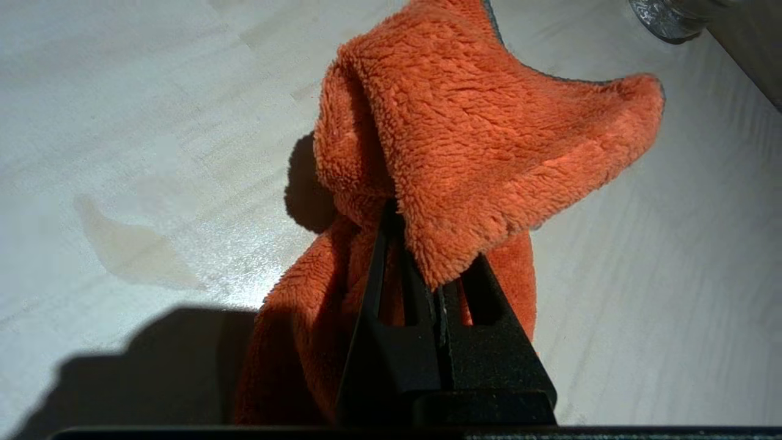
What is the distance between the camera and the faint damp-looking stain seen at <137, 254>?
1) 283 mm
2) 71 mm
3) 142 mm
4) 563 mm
3)

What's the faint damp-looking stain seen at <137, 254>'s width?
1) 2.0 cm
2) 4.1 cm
1)

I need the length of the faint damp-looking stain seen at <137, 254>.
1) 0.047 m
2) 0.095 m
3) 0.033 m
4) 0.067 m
1)

